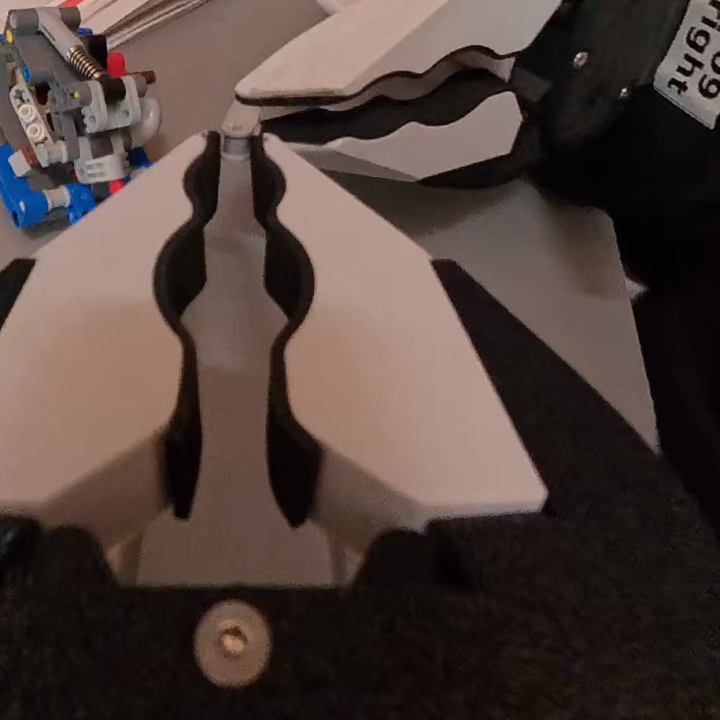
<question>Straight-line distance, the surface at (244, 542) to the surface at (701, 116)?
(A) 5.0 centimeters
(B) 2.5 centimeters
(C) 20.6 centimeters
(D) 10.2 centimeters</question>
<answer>C</answer>
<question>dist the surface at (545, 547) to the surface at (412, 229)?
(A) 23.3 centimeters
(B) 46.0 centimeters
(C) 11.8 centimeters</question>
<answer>A</answer>
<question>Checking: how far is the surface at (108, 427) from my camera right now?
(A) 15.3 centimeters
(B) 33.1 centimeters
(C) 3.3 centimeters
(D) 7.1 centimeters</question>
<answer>D</answer>
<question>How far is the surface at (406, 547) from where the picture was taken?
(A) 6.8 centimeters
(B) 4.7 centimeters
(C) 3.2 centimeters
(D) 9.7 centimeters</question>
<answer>A</answer>
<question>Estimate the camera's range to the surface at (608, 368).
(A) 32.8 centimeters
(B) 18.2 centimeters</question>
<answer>A</answer>
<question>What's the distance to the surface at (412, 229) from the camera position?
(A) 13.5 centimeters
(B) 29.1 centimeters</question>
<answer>B</answer>
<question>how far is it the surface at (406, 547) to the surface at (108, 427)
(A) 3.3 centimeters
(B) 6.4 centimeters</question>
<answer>A</answer>
